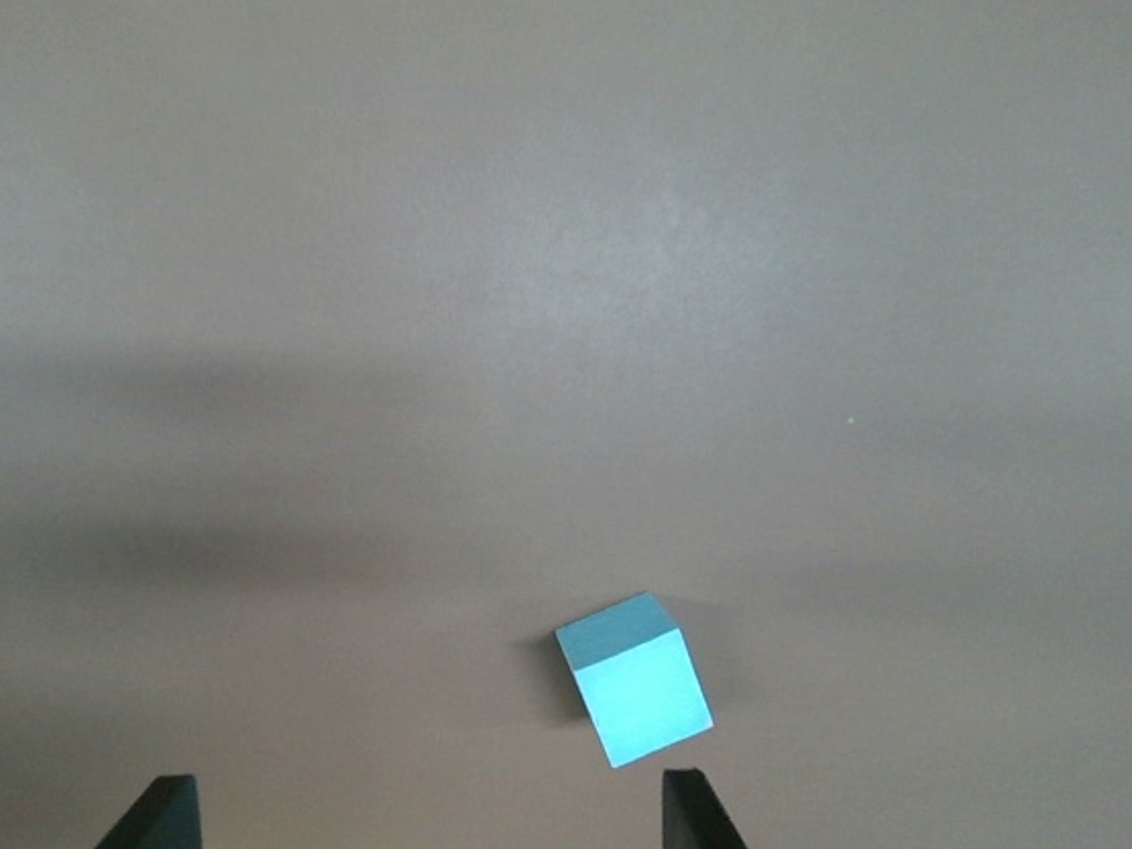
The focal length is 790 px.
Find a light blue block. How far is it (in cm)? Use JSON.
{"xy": [628, 652], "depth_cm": 40.1}
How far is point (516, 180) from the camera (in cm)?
40.1
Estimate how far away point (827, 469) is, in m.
0.449
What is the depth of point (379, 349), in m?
0.414
